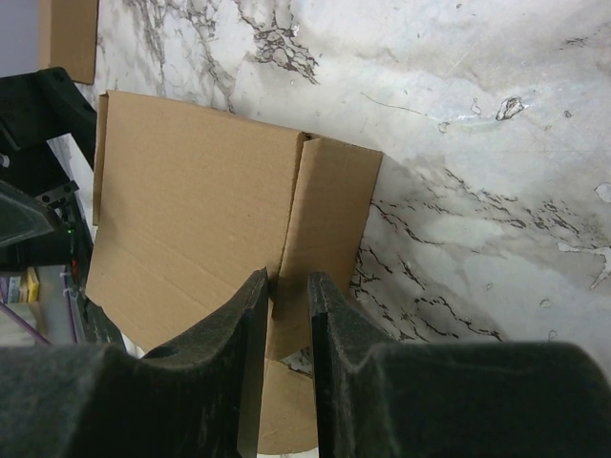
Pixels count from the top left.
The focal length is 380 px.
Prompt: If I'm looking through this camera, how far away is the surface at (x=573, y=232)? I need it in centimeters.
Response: 11.9 centimeters

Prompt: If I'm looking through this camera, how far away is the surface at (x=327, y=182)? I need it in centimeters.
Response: 14.8 centimeters

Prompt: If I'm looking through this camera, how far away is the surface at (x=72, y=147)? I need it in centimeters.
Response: 60.0 centimeters

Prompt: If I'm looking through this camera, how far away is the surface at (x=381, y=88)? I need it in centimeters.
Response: 17.0 centimeters

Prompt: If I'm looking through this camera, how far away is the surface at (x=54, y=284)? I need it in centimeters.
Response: 71.5 centimeters

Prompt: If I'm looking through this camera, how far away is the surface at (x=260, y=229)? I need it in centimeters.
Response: 15.2 centimeters

